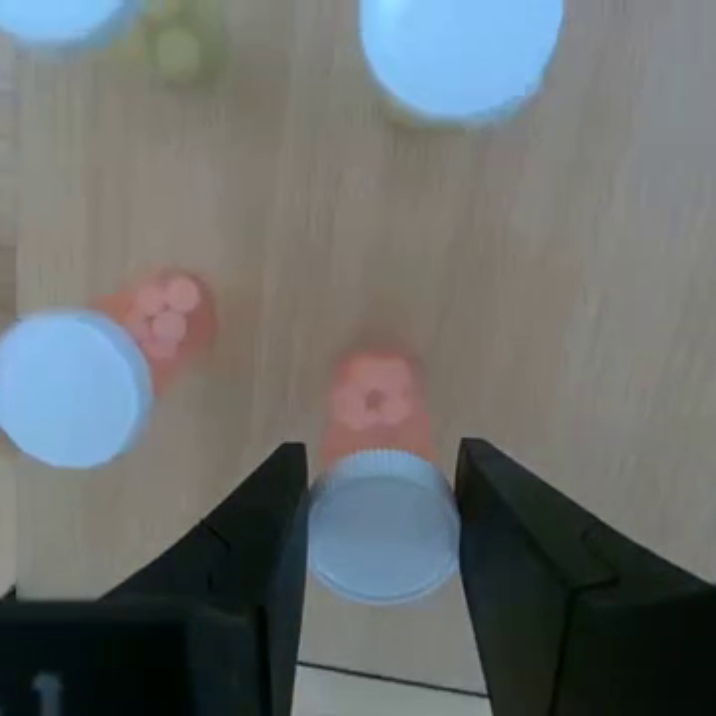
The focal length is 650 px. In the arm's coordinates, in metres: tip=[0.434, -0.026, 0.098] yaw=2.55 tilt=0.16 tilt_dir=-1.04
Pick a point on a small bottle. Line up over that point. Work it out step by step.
Small bottle: at (384, 506)
Spot straight below the gripper: (370, 471)
Gap right in the image ≈ 0.003 m
Gap up in the image ≈ 0.001 m
Image right, in the arm's axes = (cos(yaw), sin(yaw)) = (cos(2.55), sin(2.55)) = (-0.830, 0.558)
Image up, in the arm's axes = (-sin(yaw), cos(yaw)) = (-0.558, -0.830)
Move = gap right · image right + gap up · image up = 0.003 · (-0.830, 0.558) + 0.001 · (-0.558, -0.830) = (-0.003, 0.001) m
Goal = tip + move = (0.434, -0.026) + (-0.003, 0.001) = (0.431, -0.025) m
Length of the move = √((-0.003)² + 0.001²) = 0.003 m
Already lined up (within 0.02 m)? 0.003 < 0.02, so yes
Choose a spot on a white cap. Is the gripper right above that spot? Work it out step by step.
White cap: at (70, 378)
Spot straight below the gripper: (370, 471)
Gap right in the image ≈ -0.048 m
Gap up in the image ≈ 0.016 m
Image right, in the arm's axes = (cos(yaw), sin(yaw)) = (cos(2.55), sin(2.55)) = (-0.830, 0.558)
Image up, in the arm's axes = (-sin(yaw), cos(yaw)) = (-0.558, -0.830)
Move = gap right · image right + gap up · image up = -0.048 · (-0.830, 0.558) + 0.016 · (-0.558, -0.830) = (0.031, -0.040) m
Goal = tip + move = (0.434, -0.026) + (0.031, -0.040) = (0.465, -0.066) m
Length of the move = √(0.031² + (-0.040)²) = 0.051 m
Lined up (within 0.02 m)? 0.051 ≥ 0.02, so no
